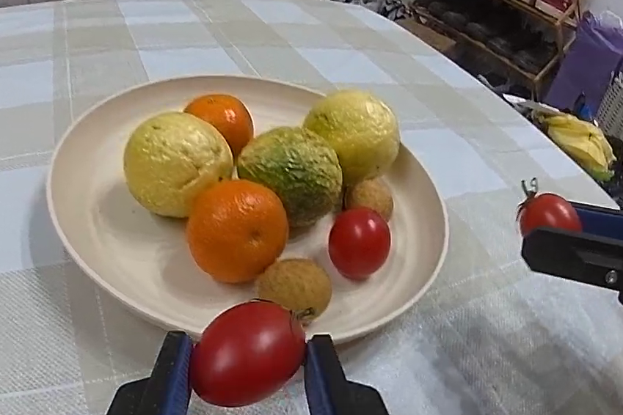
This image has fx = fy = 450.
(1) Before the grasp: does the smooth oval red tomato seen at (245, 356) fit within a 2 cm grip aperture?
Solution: no
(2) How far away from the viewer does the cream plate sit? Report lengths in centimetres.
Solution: 19.3 cm
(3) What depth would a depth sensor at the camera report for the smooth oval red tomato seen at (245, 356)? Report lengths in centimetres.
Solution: 10.9 cm
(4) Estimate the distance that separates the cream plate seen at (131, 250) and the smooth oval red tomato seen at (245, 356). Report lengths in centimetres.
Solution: 10.1 cm
